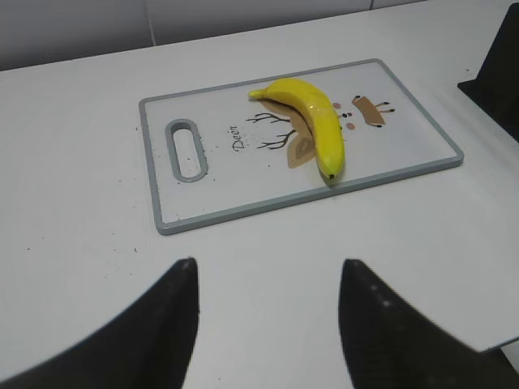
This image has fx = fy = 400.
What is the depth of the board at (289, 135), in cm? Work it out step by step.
Real size: about 36.4 cm
Edges: (147, 169), (420, 104)
Size in the image = sqrt((420 - 147)^2 + (169 - 104)^2) = 281 px
Depth = focal length * real size / size in the image = 400 * 36.4 / 281 = 51.8 cm
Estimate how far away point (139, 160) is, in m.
0.48
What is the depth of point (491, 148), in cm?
49.4
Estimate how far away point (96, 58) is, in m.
0.61
